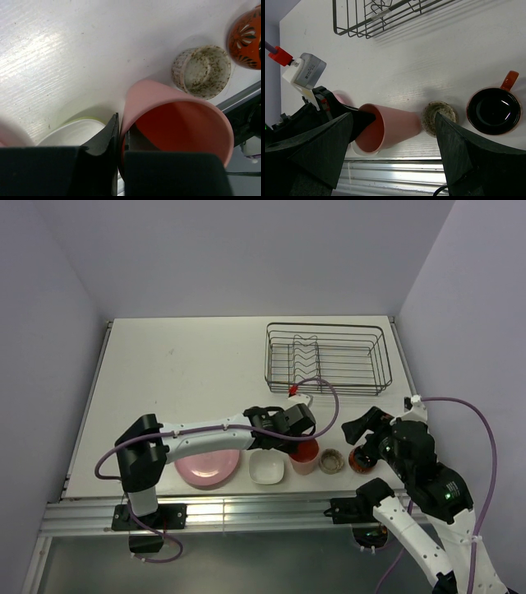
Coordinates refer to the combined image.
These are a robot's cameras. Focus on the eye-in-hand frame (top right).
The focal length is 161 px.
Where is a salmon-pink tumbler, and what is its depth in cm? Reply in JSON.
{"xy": [393, 124], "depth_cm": 27.7}
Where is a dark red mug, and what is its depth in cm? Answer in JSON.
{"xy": [494, 109], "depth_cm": 28.1}
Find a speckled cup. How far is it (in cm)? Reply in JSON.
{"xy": [429, 116], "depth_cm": 34.8}
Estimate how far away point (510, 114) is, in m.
0.26
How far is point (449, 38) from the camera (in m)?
0.35
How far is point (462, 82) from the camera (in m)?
0.33
